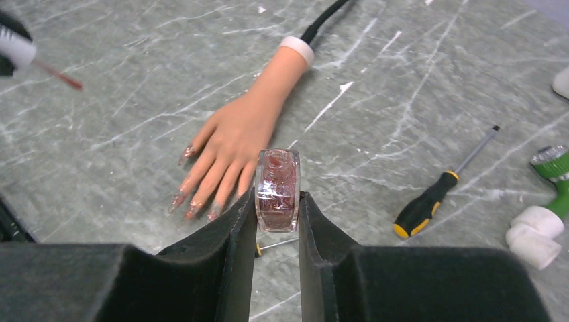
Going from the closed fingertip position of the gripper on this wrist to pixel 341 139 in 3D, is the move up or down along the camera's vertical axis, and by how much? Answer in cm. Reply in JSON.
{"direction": "up", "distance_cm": 4.5}

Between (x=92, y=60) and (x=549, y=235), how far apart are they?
62.8 cm

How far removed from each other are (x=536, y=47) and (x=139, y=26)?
58.2 cm

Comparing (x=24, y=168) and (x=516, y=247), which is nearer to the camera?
(x=516, y=247)

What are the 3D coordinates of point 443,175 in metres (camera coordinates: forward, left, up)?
(0.356, -0.188, -0.019)

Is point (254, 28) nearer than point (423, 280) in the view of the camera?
No

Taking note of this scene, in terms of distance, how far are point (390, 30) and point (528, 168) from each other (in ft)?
0.853

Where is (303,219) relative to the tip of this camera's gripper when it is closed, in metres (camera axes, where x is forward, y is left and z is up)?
(-0.044, -0.011, -0.003)

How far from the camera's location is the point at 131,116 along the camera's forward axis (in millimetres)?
401

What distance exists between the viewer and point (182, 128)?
0.394 m

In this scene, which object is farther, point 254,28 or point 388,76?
point 254,28

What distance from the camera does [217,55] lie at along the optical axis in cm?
42.2

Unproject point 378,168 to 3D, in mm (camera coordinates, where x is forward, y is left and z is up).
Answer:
(373, -113, -11)

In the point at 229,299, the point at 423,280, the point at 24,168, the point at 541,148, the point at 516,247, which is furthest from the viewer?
the point at 24,168

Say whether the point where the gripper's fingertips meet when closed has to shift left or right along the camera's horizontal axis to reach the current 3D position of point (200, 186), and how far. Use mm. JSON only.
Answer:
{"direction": "left", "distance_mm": 103}

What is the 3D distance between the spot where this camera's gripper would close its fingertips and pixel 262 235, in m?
0.221

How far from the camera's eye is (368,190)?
366 millimetres

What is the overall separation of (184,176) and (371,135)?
25.1cm

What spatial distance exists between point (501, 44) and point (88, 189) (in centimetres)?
60.4

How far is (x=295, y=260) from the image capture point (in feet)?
1.139

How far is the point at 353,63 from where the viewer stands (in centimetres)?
41.2

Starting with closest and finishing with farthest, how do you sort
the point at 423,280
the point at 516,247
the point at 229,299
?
the point at 423,280 → the point at 229,299 → the point at 516,247

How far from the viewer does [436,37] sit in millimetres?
419

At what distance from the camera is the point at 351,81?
1.328 ft

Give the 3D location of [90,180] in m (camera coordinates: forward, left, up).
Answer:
(0.380, 0.262, -0.028)

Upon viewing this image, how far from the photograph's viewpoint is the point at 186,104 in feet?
1.324

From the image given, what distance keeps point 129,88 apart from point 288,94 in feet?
0.752
